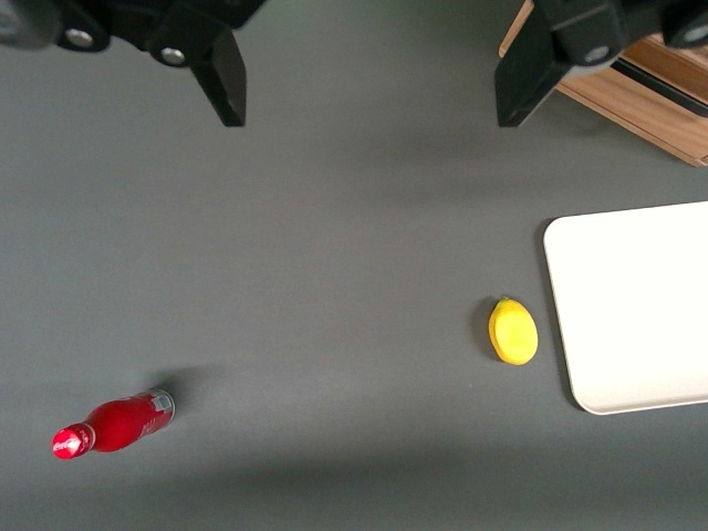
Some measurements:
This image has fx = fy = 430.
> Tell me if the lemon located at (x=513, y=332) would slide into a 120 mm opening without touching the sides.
Yes.
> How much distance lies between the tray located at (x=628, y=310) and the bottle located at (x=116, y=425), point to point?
645 mm.
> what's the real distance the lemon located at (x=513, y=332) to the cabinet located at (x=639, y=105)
362 mm.
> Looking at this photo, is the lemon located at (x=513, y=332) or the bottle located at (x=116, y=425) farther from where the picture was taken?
The lemon.
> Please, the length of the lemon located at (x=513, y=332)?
86 mm.
